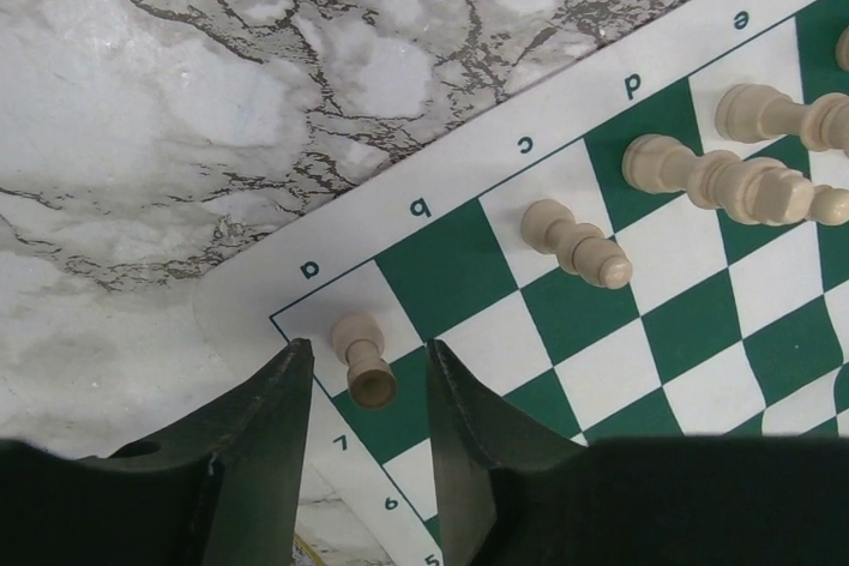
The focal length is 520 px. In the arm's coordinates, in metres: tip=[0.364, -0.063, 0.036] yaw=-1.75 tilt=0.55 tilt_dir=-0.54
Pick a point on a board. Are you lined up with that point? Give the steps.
Board: at (739, 344)
Going straight down, the gripper lands at: (367, 350)
Error right in the picture ≈ 0.153 m
Error up in the picture ≈ -0.026 m
Picture right, in the arm's axes = (cos(yaw), sin(yaw)) = (cos(-1.75), sin(-1.75)) = (-0.178, -0.984)
Picture up, in the arm's axes = (-sin(yaw), cos(yaw)) = (0.984, -0.178)
Move = error right × picture right + error up × picture up = 0.153 × (-0.178, -0.984) + (-0.026) × (0.984, -0.178) = (-0.053, -0.146) m
New position = tip + move = (0.364, -0.063) + (-0.053, -0.146) = (0.311, -0.209) m
Distance to move = √((-0.053)² + (-0.146)²) = 0.155 m
Lined up (within 0.02 m)? 0.155 ≥ 0.02, so no
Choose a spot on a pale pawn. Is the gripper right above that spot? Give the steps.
Pale pawn: at (591, 257)
Going straight down, the gripper lands at: (367, 350)
Error right in the picture ≈ 0.057 m
Error up in the picture ≈ 0.029 m
Picture right, in the arm's axes = (cos(yaw), sin(yaw)) = (cos(-1.75), sin(-1.75)) = (-0.178, -0.984)
Picture up, in the arm's axes = (-sin(yaw), cos(yaw)) = (0.984, -0.178)
Move = error right × picture right + error up × picture up = 0.057 × (-0.178, -0.984) + 0.029 × (0.984, -0.178) = (0.018, -0.061) m
New position = tip + move = (0.364, -0.063) + (0.018, -0.061) = (0.382, -0.124) m
Distance to move = √(0.018² + (-0.061)²) = 0.064 m
Lined up (within 0.02 m)? 0.064 ≥ 0.02, so no
